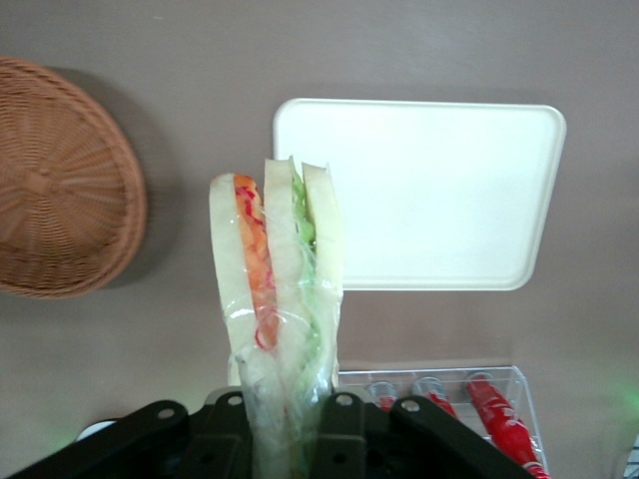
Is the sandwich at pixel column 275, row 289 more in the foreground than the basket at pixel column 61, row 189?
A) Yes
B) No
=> A) Yes
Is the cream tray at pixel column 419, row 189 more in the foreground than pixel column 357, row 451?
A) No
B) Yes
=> A) No
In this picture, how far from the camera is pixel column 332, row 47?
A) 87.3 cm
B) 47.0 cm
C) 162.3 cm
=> B) 47.0 cm
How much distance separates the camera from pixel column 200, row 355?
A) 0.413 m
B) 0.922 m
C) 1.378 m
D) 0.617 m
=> D) 0.617 m
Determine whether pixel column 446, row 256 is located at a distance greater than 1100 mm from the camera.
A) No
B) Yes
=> A) No
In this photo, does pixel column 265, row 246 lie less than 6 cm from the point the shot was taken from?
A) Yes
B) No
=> B) No
